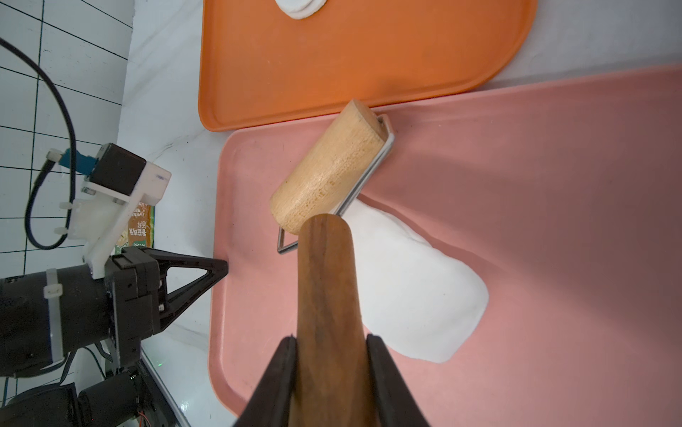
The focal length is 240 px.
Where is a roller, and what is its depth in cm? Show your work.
Pixel: (329, 174)
Opposite edges: (302, 159), (352, 200)
Apparent size = √((352 − 302)² + (200 − 159)²) = 65 px
Physical size ≈ 4.4 cm
Distance from the camera = focal length × physical size / apparent size = 240 × 4.4 / 65 = 16.2 cm
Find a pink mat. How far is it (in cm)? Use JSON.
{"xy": [554, 184], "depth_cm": 12.8}
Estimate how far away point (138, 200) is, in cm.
19.7
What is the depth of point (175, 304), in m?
0.21
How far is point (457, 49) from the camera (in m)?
0.15
